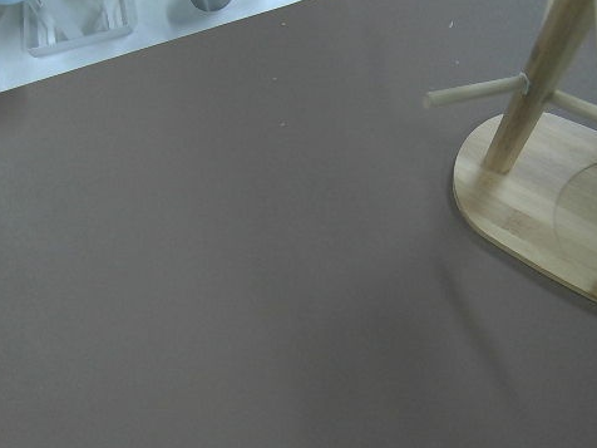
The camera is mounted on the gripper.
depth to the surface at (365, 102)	21.4 inches.
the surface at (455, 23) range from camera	22.1 inches.
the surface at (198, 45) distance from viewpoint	23.0 inches.
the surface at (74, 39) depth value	28.6 inches.
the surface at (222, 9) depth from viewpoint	28.4 inches.
